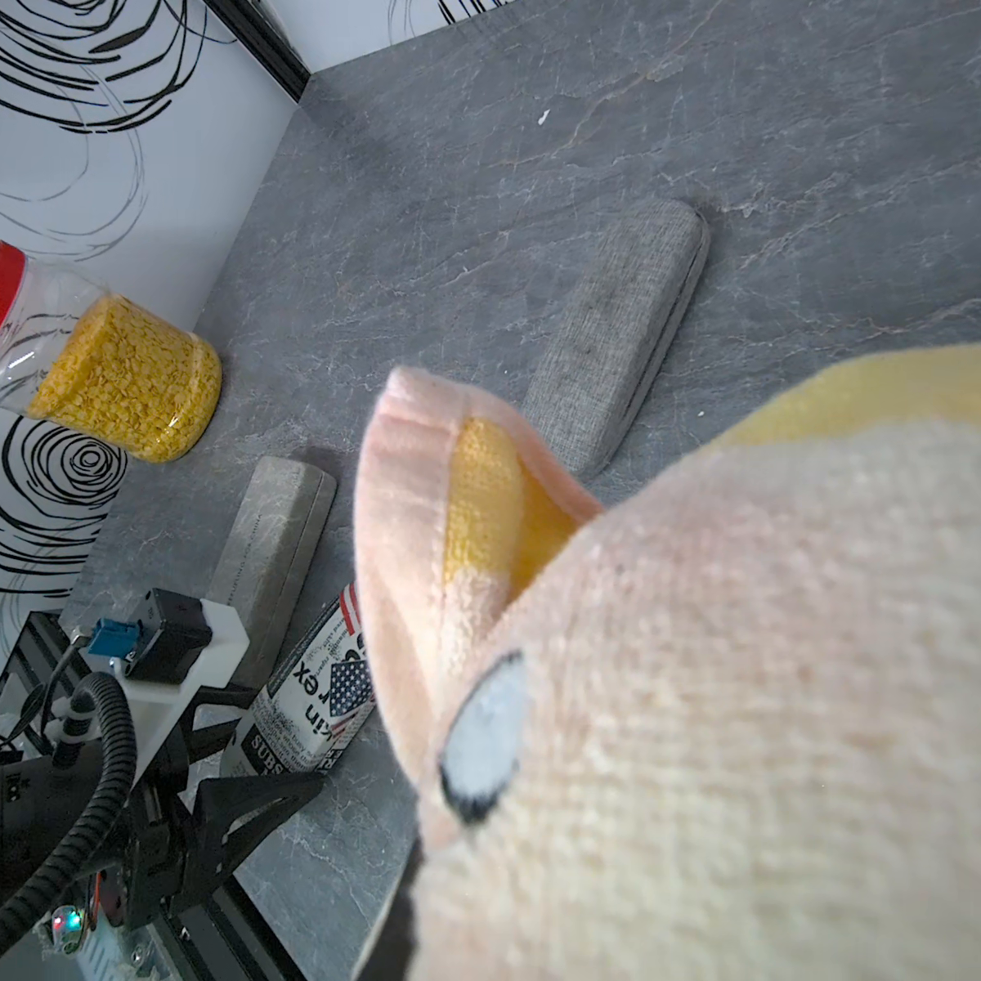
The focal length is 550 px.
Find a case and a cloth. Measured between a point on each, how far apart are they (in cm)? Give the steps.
Case: pixel (316, 704), depth ≈ 33.3 cm
Cloth: pixel (833, 679), depth ≈ 4.7 cm
Difference across the image ≈ 17.5 cm
Depth difference = 33.3 - 4.7 = 28.6 cm
Total distance = √(difference across the image² + depth difference²) = √(17.5² + 28.6²) = 33.5 cm
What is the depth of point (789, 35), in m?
0.336
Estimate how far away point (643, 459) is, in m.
0.305
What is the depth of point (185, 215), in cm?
69.9
